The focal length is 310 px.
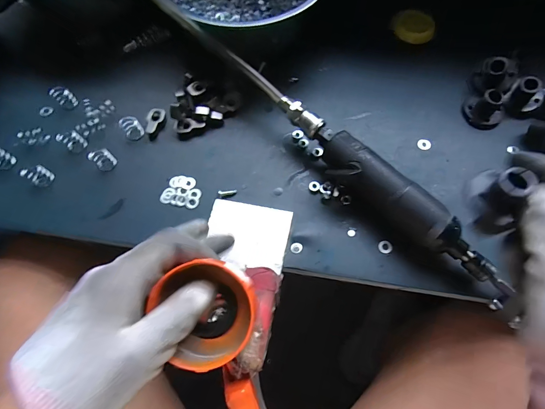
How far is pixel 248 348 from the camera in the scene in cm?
22.7

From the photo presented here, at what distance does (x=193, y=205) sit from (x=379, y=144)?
199 millimetres

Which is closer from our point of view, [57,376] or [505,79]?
[57,376]

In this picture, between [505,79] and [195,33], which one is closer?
[195,33]

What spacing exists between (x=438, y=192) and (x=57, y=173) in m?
0.38

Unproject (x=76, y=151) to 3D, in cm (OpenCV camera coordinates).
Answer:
(-19.7, -5.4, 33.9)

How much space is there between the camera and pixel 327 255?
0.28 meters

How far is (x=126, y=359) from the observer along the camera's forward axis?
16.8cm

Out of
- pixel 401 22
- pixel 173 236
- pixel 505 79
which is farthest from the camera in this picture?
pixel 401 22

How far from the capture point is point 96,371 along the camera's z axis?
0.535 ft

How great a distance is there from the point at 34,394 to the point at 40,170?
22.5 cm

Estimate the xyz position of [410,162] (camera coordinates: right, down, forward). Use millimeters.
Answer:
(143, -43, 315)

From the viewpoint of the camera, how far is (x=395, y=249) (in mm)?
284

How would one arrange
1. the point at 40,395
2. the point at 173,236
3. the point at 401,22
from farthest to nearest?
the point at 401,22, the point at 173,236, the point at 40,395

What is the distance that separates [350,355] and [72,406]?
72.4 cm

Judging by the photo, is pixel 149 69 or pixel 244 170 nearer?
pixel 244 170

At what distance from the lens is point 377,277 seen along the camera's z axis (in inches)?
11.03

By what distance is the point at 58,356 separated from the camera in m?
0.16

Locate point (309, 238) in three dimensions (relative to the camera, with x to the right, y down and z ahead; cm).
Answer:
(3.5, 3.1, 28.9)

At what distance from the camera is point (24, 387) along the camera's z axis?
0.16 metres

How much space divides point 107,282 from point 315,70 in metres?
0.31

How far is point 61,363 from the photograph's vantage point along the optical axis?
0.531 feet

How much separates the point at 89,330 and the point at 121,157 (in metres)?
0.21
